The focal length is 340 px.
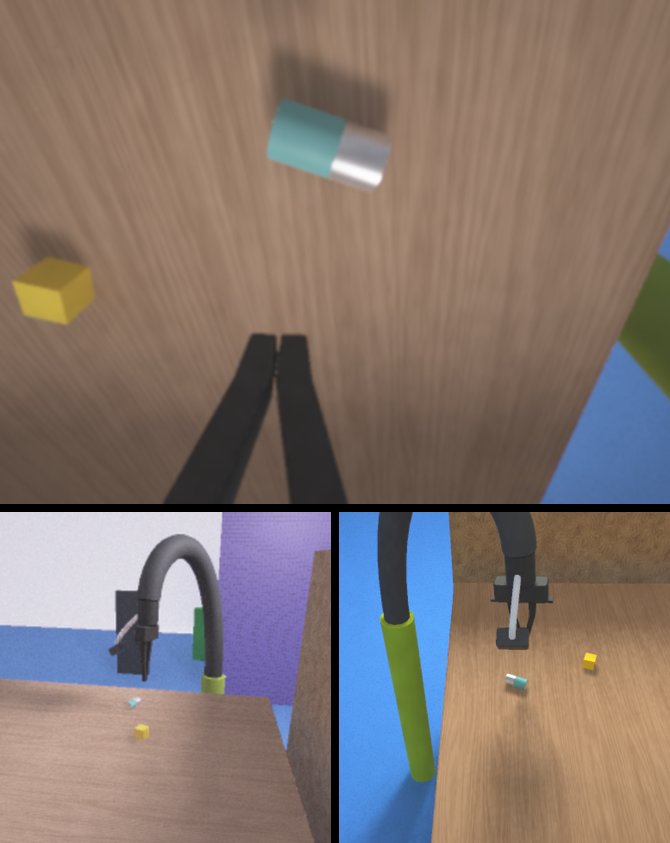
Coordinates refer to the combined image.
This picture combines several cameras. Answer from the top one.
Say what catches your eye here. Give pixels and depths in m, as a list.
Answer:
- block (53, 290): 0.188 m
- battery (328, 145): 0.142 m

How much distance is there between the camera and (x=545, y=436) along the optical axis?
0.276 m

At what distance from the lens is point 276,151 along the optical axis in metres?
0.145

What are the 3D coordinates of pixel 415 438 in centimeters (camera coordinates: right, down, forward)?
(6.7, 16.0, 28.8)

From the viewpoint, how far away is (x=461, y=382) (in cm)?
24.8

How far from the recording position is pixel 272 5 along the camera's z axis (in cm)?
14.0

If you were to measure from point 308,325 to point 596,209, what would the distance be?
0.565 ft

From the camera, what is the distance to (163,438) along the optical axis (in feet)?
1.026

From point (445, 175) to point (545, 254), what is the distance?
7.4cm

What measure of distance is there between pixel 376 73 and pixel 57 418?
402 millimetres

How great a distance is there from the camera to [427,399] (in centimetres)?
26.1

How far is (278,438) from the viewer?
0.987 ft

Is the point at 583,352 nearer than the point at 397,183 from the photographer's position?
No

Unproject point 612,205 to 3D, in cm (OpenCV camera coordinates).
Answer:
(13.7, -2.2, 17.7)

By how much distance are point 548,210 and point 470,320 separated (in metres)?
0.079

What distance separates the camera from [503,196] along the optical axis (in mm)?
176
